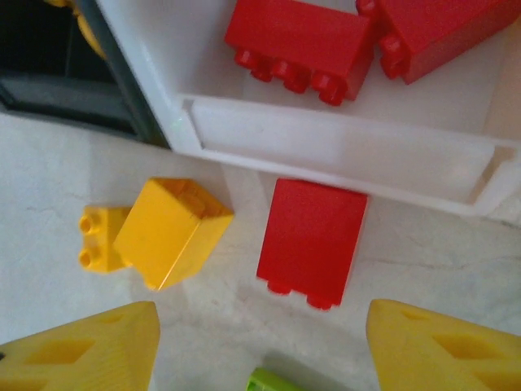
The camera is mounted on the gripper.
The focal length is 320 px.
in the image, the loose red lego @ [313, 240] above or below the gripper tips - above
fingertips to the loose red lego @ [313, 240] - 3.2 centimetres
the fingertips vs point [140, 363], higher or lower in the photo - higher
